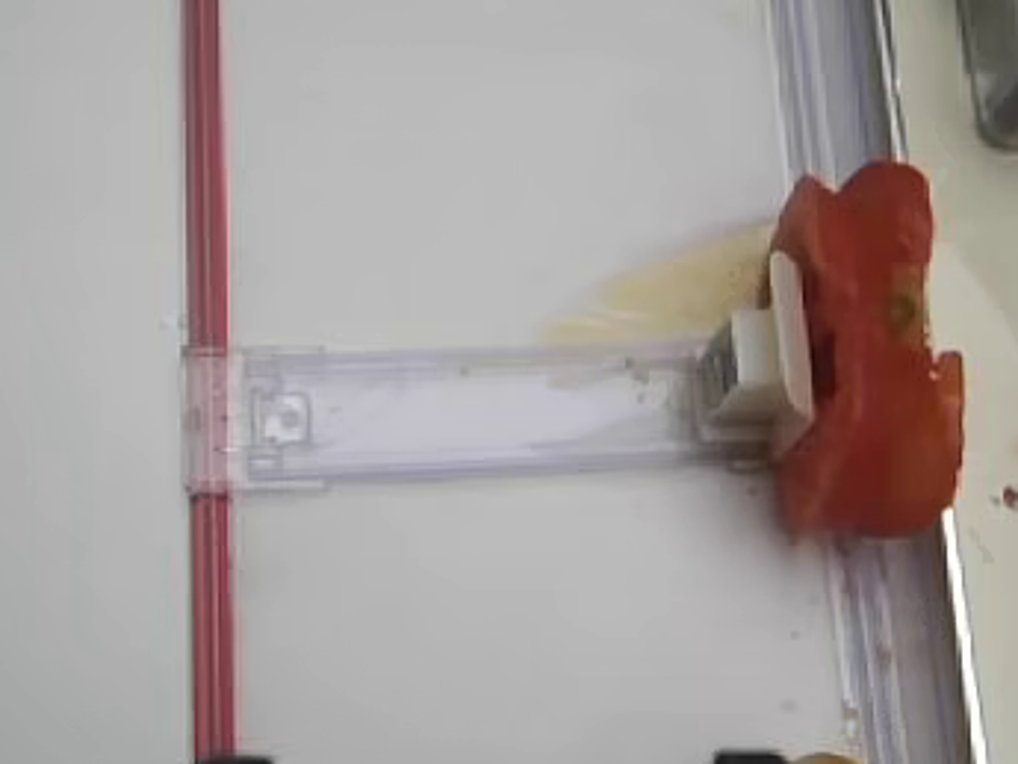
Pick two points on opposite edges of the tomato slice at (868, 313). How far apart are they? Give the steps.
Physical span ≈ 8.8 cm
Endpoints: (865, 169), (874, 535)
Span in the image = sqrt((874 - 865)^2 + (535 - 169)^2) = 366 px
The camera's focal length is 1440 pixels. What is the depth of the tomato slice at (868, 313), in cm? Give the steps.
Distance from the camera = focal length * physical span / span in the image = 1440 * 8.8 / 366 = 34.6 cm
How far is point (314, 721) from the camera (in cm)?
36.3
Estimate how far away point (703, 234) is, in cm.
39.6
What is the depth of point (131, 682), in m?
0.363
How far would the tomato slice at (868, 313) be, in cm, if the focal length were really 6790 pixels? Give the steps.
Distance from the camera = focal length * physical span / span in the image = 6790 * 8.8 / 366 = 163.3 cm
